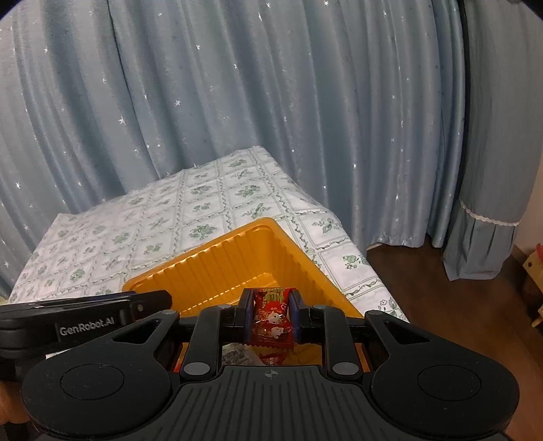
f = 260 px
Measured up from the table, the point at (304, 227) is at 0.000m.
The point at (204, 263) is 0.043m above the table.
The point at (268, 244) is 0.037m above the table.
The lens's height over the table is 0.246m.
